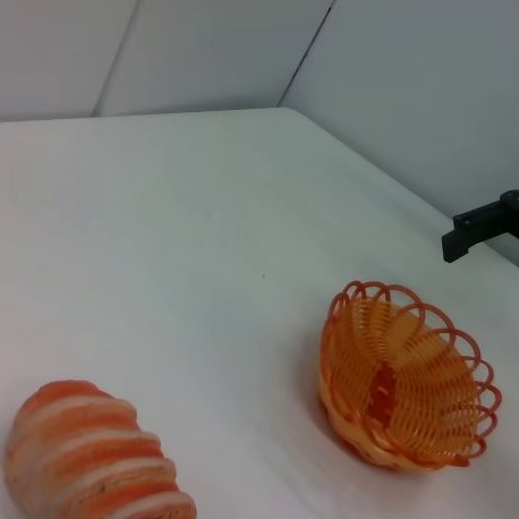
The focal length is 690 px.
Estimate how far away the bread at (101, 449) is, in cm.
28.4
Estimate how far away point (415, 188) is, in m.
0.939
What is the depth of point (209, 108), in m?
0.810
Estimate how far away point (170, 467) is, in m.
0.296
